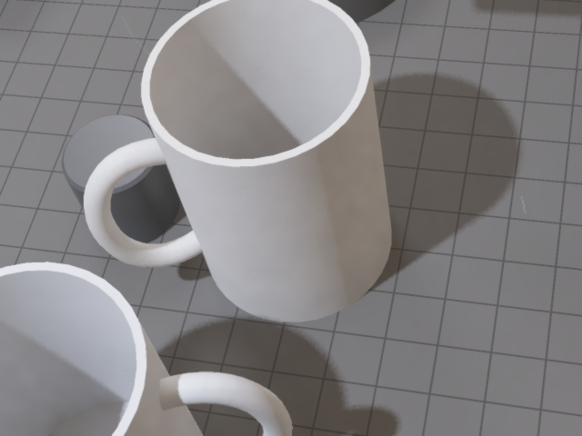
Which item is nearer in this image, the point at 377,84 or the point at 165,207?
the point at 165,207

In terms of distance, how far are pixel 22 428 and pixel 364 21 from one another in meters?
0.258

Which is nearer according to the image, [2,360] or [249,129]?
[2,360]

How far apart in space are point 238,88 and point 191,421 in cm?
13.9

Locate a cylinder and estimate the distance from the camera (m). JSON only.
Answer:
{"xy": [135, 194], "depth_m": 0.459}

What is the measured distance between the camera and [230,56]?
0.430 meters

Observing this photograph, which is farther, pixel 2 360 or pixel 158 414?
pixel 2 360

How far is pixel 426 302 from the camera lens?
17.78 inches

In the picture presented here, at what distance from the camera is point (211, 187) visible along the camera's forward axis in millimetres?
380

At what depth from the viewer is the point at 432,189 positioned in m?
0.482

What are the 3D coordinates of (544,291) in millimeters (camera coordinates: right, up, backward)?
(104, -30, -447)

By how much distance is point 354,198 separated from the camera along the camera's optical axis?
15.84 inches

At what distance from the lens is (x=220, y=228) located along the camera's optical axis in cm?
40.4

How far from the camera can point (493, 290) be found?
0.450 meters

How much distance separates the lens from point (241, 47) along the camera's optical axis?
1.403ft

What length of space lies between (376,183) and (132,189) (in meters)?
0.106

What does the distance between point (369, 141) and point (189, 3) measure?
0.687ft

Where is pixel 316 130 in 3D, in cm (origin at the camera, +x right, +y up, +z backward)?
(1.1, 3.8, -47.1)
